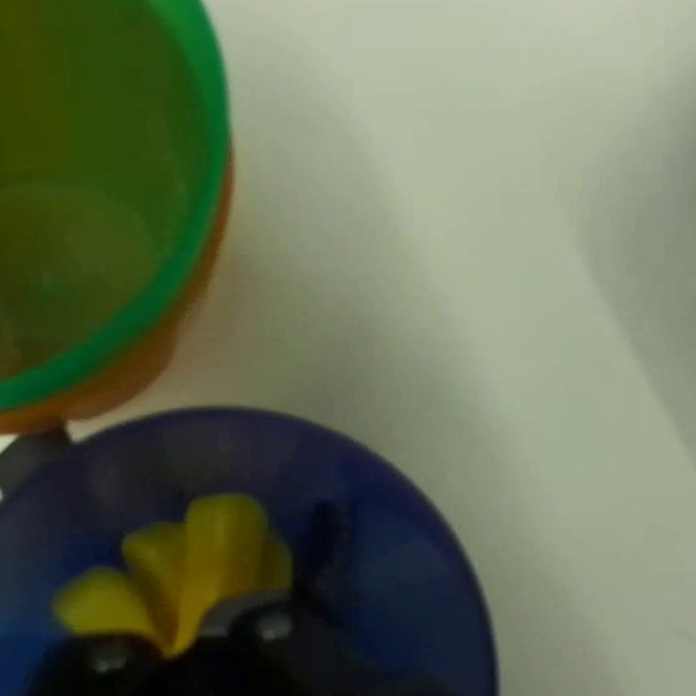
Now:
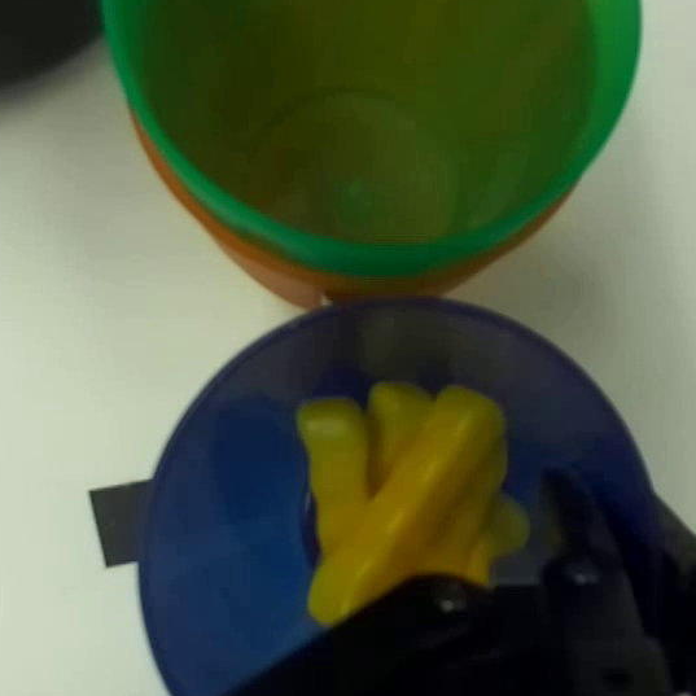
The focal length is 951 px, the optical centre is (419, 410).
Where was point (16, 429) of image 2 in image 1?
out of view
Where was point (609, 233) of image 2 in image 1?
[293, 218]
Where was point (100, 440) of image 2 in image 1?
out of view
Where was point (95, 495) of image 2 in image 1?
out of view
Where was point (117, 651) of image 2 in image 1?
out of view
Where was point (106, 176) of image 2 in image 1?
out of view
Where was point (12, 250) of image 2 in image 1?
out of view
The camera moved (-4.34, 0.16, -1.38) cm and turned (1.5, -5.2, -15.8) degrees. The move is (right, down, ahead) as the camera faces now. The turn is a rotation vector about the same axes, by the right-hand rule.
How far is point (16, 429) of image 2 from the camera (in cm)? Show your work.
Same point in image 1: out of view, so can't triangulate
Depth by eye ≈ 21.3 cm
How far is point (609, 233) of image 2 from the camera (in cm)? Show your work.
Same point in image 1: (293, 218)
Lens distortion: small
Corrected for the turn = (293, 218) rotated by (-1.5, 5.2, 15.8) degrees = (432, 229)
Parallax in x = 432 - 609 = -177 px
Pixels from centre = 432 - 419 = 13 px
Depth = (focal length × move right - pixels from centre × move ahead) / parallax = (951 × (-4.34) - 13 × (-1.38)) / (-177) = (-4127.34 - (-17.94)) / (-177) = -4109.4 / (-177) = 23.2 cm
